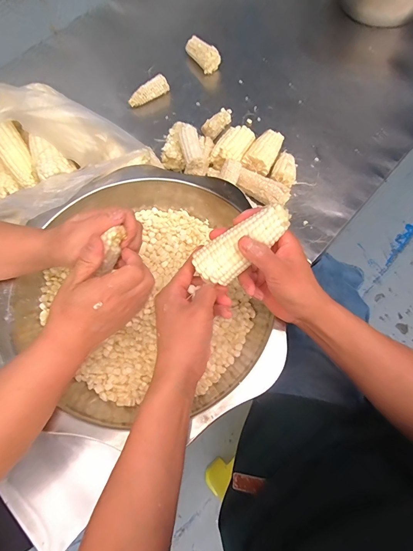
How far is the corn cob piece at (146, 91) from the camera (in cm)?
66.8
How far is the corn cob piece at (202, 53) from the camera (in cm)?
69.9
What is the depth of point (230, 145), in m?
0.57
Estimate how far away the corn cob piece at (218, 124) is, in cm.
63.6
